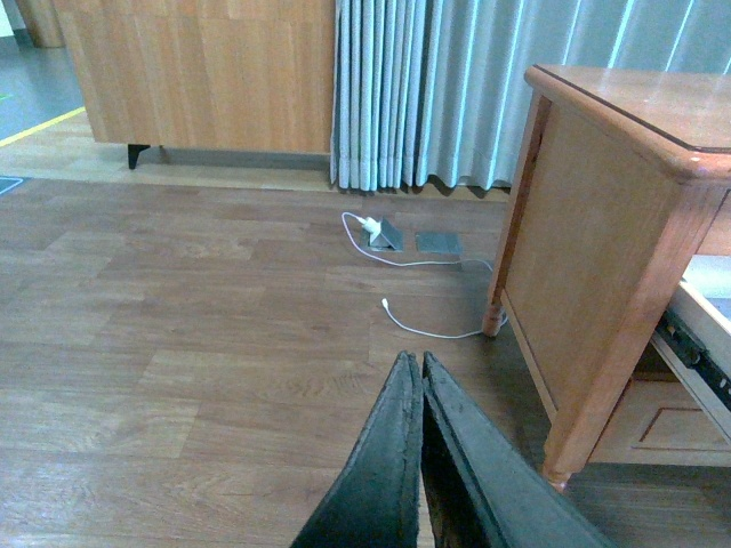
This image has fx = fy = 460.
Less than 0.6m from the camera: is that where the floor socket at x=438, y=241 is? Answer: no
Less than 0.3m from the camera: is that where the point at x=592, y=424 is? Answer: no
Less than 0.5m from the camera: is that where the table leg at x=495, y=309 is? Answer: no
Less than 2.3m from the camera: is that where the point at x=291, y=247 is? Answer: yes
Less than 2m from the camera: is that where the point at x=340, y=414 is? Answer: yes
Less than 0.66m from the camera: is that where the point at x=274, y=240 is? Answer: no
